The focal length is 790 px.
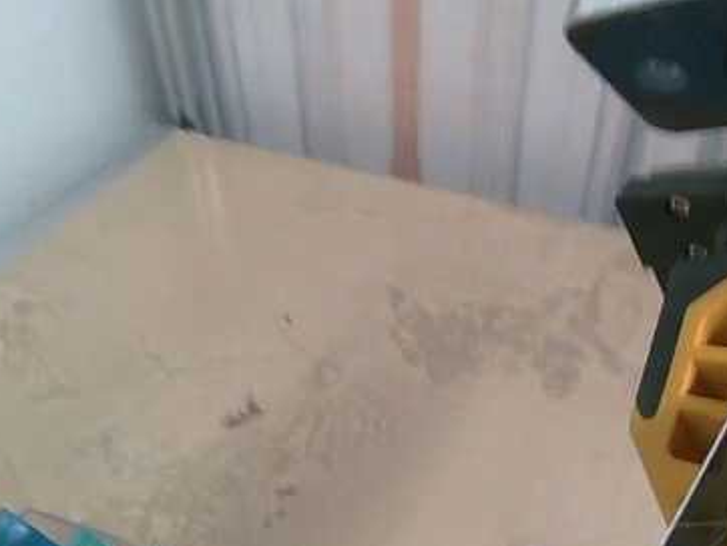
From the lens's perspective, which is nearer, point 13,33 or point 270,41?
point 13,33

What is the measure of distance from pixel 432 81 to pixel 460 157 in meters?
0.08

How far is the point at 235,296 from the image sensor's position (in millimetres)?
642

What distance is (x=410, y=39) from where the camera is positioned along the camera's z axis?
0.76 metres

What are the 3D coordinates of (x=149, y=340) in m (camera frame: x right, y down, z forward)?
(-0.159, 0.052, 0.604)

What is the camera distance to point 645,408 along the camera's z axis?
0.15 m

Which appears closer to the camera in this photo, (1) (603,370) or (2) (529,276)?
(1) (603,370)

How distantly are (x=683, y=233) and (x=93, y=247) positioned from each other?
603mm

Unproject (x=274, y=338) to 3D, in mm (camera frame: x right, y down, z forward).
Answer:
(-66, 50, 601)

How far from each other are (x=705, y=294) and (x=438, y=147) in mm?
670

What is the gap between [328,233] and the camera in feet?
2.31

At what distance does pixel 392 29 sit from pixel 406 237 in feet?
0.69

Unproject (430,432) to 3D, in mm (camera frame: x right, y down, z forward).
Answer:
(46, 108, 520)

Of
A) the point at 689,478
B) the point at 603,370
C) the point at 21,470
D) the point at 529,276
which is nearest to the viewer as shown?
the point at 689,478

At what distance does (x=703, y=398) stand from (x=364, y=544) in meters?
0.34

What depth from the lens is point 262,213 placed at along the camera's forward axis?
73.3 centimetres

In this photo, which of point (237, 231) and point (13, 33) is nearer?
point (237, 231)

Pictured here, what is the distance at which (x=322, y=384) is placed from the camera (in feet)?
1.84

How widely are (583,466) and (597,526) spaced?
0.150ft

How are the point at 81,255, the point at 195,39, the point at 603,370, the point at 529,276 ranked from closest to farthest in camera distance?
1. the point at 603,370
2. the point at 529,276
3. the point at 81,255
4. the point at 195,39

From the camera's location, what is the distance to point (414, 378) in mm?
561

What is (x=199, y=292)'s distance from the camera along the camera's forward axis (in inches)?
25.52

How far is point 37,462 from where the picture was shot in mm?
517
